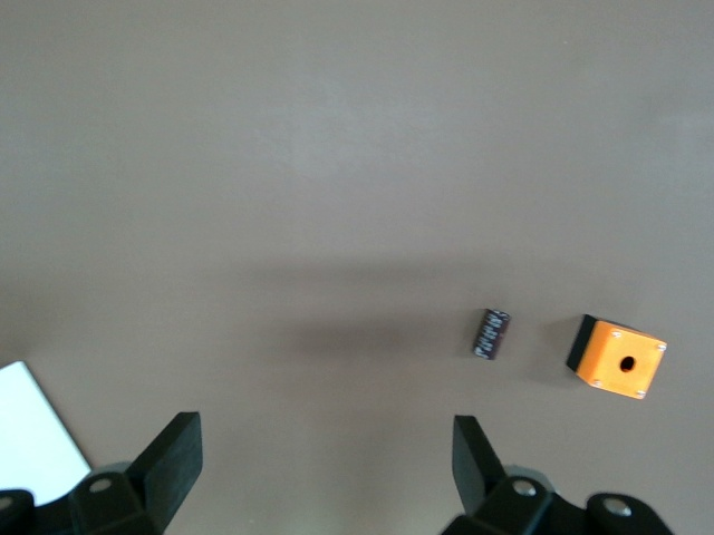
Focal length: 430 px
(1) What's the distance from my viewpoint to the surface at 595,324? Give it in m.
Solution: 0.550 metres
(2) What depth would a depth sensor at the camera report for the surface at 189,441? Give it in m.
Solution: 0.140 metres
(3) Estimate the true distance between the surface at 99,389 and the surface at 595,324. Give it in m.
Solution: 0.662 metres
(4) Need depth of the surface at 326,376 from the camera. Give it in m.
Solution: 0.583 metres
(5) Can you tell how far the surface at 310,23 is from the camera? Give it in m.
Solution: 0.500 metres
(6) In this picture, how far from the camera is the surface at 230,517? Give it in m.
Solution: 0.623 metres
